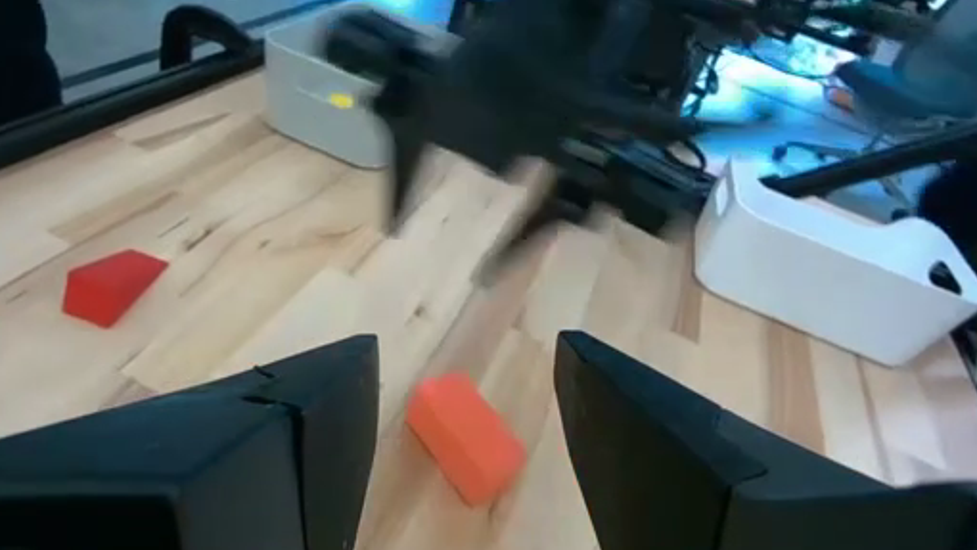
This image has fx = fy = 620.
**Ignoring left-right and up-down, how far ahead of the fingers along the gripper's axis is the orange block near (466, 435)?**
Around 16.5 centimetres.

